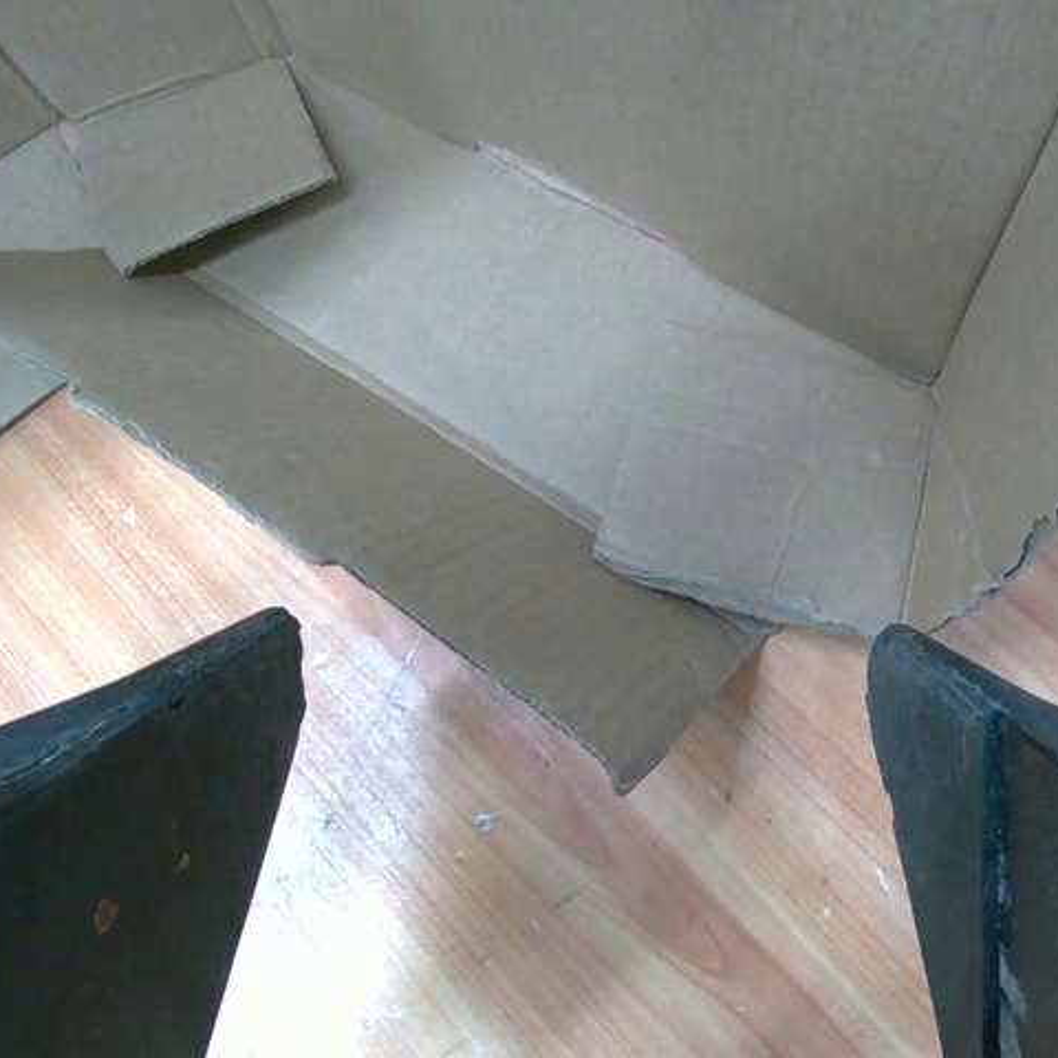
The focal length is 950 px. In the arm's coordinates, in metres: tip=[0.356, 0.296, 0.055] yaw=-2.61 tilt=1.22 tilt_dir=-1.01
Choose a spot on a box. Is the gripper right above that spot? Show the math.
Box: at (730, 292)
Spot straight below the gripper: (589, 648)
Offset right in the picture ≈ 0.027 m
Offset up in the picture ≈ 0.087 m
Picture right, in the arm's axes = (cos(yaw), sin(yaw)) = (cos(-2.61), sin(-2.61)) = (-0.862, -0.507)
Picture up, in the arm's axes = (-sin(yaw), cos(yaw)) = (0.507, -0.862)
Move = offset right * picture right + offset up * picture up = 0.027 * (-0.862, -0.507) + 0.087 * (0.507, -0.862) = (0.021, -0.089) m
New position = tip + move = (0.356, 0.296) + (0.021, -0.089) = (0.377, 0.207) m
Distance to move = sqrt(0.021^2 + (-0.089)^2) = 0.091 m
Lined up (within 0.02 m)? 0.091 >= 0.02, so no
